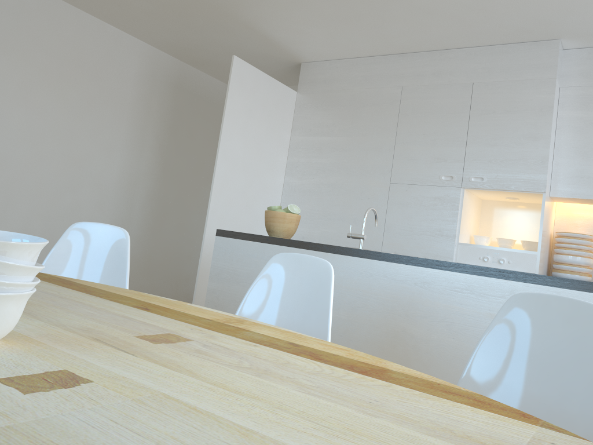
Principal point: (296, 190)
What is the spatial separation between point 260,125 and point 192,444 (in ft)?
13.7

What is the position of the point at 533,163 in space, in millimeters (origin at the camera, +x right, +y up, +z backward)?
(1733, 198, -3756)

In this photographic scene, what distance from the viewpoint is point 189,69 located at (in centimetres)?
568

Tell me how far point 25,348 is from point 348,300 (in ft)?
5.92

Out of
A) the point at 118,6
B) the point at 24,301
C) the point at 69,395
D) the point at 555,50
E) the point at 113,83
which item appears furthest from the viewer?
the point at 113,83

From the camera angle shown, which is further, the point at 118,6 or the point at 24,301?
the point at 118,6

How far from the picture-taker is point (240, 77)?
171 inches

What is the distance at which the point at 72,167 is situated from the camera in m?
4.58

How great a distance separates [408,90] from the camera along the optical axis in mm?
4397

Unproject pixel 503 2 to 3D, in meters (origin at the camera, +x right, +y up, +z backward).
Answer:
(1.37, 1.25, -3.39)

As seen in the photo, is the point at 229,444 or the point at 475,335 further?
the point at 475,335

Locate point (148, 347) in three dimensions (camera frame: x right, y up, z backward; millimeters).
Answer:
(-249, -264, -862)

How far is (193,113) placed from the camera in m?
5.76

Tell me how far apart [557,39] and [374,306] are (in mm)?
2718

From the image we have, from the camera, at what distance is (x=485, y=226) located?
442cm

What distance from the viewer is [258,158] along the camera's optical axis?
4.61 metres

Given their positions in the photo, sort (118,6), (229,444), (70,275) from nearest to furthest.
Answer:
(229,444) → (70,275) → (118,6)

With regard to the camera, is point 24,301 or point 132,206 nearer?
point 24,301

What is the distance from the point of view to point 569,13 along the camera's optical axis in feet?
11.2

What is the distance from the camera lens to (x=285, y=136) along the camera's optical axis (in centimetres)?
494

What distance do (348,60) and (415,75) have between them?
71 centimetres

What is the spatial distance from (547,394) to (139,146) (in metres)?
4.63

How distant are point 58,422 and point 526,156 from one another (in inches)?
151
